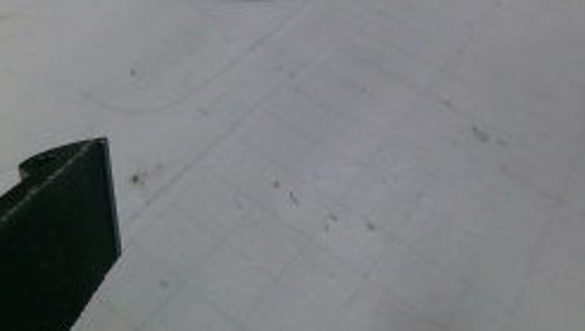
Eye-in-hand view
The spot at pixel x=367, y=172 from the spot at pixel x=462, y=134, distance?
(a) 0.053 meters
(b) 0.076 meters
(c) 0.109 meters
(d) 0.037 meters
a
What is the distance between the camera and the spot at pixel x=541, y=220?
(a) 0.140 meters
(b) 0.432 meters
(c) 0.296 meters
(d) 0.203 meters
d
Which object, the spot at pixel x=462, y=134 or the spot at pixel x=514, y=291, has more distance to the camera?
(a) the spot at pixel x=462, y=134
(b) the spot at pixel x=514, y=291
a
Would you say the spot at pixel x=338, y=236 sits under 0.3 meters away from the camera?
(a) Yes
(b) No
a
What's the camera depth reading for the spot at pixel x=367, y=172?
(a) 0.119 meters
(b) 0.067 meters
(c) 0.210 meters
c
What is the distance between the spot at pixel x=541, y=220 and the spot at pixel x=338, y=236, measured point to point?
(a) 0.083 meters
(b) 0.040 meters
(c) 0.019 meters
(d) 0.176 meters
a
